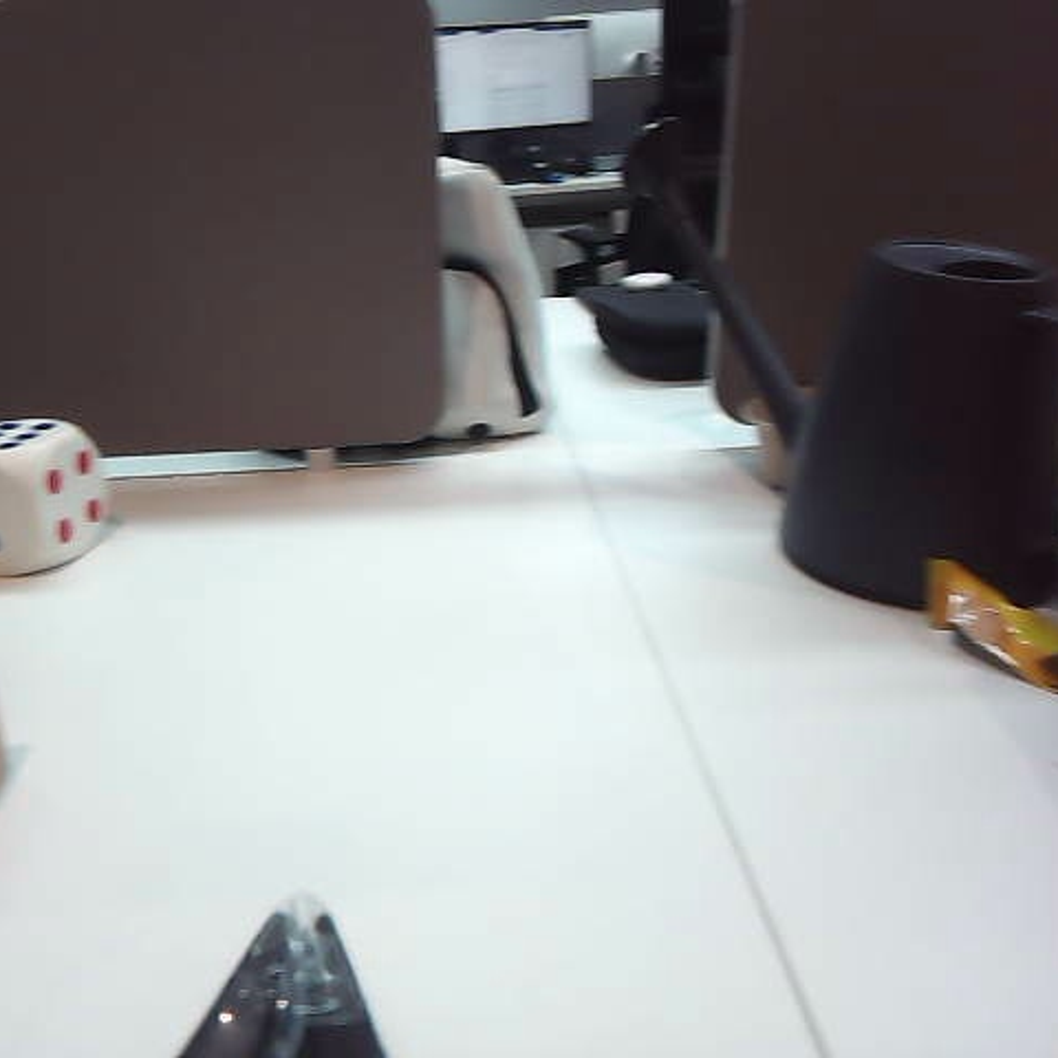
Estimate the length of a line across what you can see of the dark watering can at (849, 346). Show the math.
Actual size ≈ 16.0 cm
Edge pixels: (782, 524), (889, 244)
Size in the image = √((889 - 782)² + (524 - 244)²) = 300 px
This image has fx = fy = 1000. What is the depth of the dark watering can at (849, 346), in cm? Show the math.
Distance = focal length × actual size / size in the image = 1000 × 16.0 / 300 = 53.3 cm
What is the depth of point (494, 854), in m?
0.37
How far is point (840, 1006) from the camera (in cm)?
29.7
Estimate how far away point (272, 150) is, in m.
0.69
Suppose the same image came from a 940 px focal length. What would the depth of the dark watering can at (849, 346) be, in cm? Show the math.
Distance = focal length × actual size / size in the image = 940 × 16.0 / 300 = 50.1 cm
